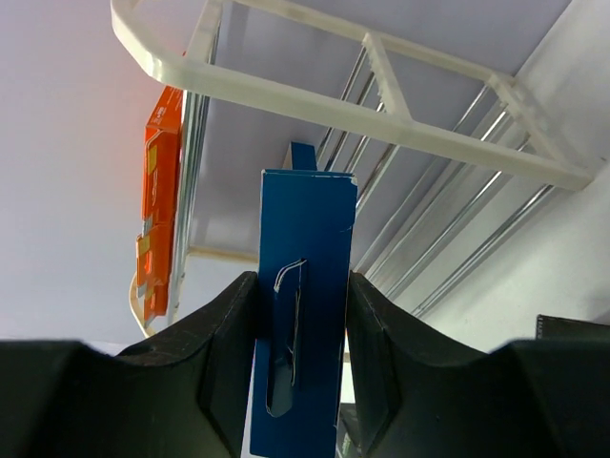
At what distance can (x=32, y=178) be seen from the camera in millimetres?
538

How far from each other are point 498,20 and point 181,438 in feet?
1.62

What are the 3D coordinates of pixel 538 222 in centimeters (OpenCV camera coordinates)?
(24.0, -0.5, 37.9)

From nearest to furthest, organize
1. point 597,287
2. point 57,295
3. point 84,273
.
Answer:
point 597,287 < point 84,273 < point 57,295

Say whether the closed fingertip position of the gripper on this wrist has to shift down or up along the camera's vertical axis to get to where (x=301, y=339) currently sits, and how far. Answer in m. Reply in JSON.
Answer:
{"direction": "down", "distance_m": 0.022}

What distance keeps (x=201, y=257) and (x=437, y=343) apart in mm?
637

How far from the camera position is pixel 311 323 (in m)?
0.14

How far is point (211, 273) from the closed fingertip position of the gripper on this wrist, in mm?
626

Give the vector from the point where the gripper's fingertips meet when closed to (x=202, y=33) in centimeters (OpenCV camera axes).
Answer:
(-7.4, -16.6, 13.4)

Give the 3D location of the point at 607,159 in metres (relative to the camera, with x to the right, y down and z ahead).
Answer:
(0.264, -0.059, 0.322)

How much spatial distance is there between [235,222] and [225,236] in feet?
0.14

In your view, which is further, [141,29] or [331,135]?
[331,135]

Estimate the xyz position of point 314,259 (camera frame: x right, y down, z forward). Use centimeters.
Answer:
(0.4, 1.1, 13.2)

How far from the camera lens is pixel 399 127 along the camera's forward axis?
0.935ft

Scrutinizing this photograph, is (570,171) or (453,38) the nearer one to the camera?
(570,171)

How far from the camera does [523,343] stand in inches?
1.32

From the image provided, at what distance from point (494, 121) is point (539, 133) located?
8.9cm

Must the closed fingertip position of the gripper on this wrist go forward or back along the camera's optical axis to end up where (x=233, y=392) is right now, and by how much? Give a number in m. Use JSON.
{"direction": "back", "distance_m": 0.055}

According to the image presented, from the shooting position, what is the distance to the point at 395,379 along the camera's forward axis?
5.8cm

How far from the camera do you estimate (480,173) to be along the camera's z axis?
469 millimetres

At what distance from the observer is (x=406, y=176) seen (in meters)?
0.57

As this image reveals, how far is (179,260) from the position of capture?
444mm

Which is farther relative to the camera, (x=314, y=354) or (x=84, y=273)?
(x=84, y=273)

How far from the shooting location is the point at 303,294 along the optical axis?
0.13 meters

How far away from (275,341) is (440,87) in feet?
1.42

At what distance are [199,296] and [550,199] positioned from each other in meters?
0.66

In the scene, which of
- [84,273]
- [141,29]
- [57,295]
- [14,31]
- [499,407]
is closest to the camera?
[499,407]
